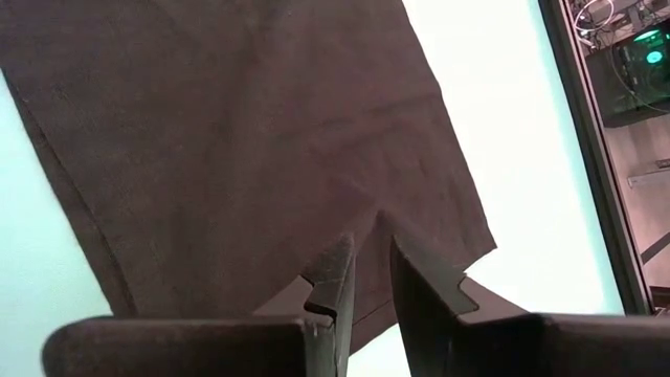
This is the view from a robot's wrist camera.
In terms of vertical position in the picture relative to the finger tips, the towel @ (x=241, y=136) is further up.
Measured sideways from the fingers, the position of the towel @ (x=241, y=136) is 0.06 m to the left.
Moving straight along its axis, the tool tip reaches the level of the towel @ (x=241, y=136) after 0.07 m.
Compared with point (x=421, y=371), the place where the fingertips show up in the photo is higher.
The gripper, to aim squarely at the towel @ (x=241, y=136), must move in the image up.
